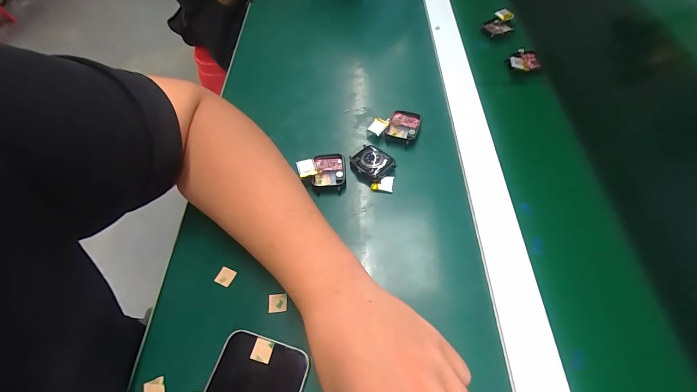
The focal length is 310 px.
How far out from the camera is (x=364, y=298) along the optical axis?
8.48 inches

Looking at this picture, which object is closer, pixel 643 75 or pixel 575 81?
pixel 643 75

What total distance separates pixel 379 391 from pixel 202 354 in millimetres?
160

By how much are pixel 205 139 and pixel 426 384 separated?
0.25 metres

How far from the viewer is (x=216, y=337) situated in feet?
0.85

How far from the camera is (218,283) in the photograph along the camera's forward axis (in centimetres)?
28.5

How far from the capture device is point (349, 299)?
0.700ft

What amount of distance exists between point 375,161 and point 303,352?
0.19m

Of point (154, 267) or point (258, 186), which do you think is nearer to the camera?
point (258, 186)

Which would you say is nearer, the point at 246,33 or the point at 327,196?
the point at 327,196

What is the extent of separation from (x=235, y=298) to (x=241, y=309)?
1.2 cm

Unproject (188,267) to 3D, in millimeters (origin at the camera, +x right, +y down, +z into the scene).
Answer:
(-153, 68, 296)

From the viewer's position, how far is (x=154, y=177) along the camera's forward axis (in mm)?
260

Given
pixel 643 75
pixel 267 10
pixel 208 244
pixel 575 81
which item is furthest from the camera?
pixel 575 81

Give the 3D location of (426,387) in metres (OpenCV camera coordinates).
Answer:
(0.044, 0.108, 0.174)

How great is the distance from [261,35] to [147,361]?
1.969 ft

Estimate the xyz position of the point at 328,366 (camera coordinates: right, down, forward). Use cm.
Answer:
(-1.2, 10.6, 19.2)

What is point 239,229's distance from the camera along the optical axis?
0.27 meters

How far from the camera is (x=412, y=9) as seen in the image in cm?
54.8

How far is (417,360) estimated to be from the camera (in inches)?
7.22

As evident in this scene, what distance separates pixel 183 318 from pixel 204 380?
0.191 ft

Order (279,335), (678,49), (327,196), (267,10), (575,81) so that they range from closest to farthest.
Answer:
(279,335), (327,196), (267,10), (678,49), (575,81)

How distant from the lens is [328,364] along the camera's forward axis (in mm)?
191
